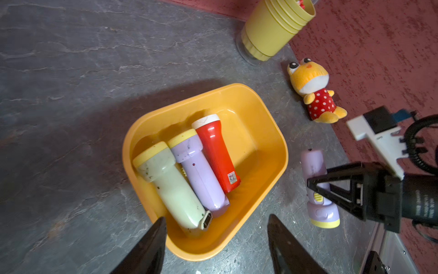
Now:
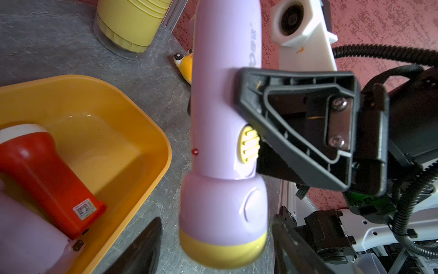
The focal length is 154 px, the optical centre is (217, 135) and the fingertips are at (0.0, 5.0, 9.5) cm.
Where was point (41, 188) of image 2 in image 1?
[215, 156]
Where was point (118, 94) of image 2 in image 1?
[258, 100]
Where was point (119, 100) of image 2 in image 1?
[256, 104]
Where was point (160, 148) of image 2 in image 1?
[275, 149]
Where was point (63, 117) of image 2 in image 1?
[219, 109]
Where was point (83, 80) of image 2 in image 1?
[241, 87]
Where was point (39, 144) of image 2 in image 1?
[217, 128]
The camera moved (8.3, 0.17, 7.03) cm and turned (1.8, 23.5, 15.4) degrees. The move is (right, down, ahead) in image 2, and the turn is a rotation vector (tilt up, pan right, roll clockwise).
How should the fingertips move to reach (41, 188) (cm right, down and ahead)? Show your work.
In image 1: (215, 156)
Lens distortion: small
With the camera's turn undone = (215, 156) rotated by (-1.8, -23.5, -15.4) degrees = (156, 172)
Parallax in x = 156 - 41 = 115 px
Pixels from centre = 156 - 217 = -61 px
Depth = (focal length · move right - pixels from centre · move ahead) / parallax = (154 · 8.3 - (-61) · 7.03) / 115 = (1278.2 - (-428.83)) / 115 = 1707.03 / 115 = 14.8 cm
Right of the camera ≈ -17.0 cm
Down from the camera ≈ 4.8 cm
Offset = (right, down, depth) - fingertips = (-17.0, 4.8, 14.8) - (0.0, 5.0, 9.5) = (-17.0, -0.2, 5.3) cm
Would closing now pinch that exact spot? no
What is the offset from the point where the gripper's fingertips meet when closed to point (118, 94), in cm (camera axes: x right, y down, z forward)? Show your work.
In image 1: (258, 100)
Lens distortion: small
With the camera's turn undone = (258, 100) rotated by (-1.8, -23.5, -15.4) degrees = (184, 104)
Parallax in x = 184 - 118 = 66 px
Pixels from centre = 184 - 217 = -33 px
Depth = (focal length · move right - pixels from centre · move ahead) / parallax = (154 · 8.3 - (-33) · 7.03) / 66 = (1278.2 - (-231.99)) / 66 = 1510.19 / 66 = 22.9 cm
Right of the camera ≈ -14.8 cm
Down from the camera ≈ -5.7 cm
Offset = (right, down, depth) - fingertips = (-14.8, -5.7, 22.9) - (0.0, 5.0, 9.5) = (-14.8, -10.7, 13.4) cm
Would closing now pinch that exact spot? no
